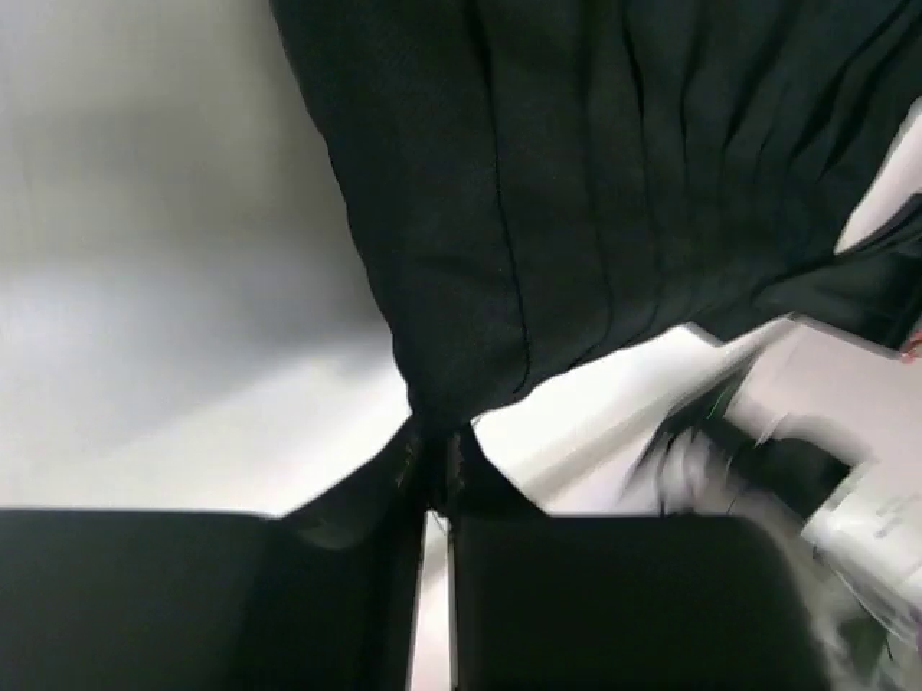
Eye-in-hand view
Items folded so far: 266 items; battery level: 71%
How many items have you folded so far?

266 items

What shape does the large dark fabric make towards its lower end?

A tapering point, like a V

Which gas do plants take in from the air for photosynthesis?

Carbon dioxide

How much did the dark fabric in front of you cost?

Can't tell from the photo

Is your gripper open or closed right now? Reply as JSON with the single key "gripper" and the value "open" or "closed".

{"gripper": "closed"}

Quick one: fingertip distance to the clothing located at column 576, row 187?

approximately 9.7 centimetres

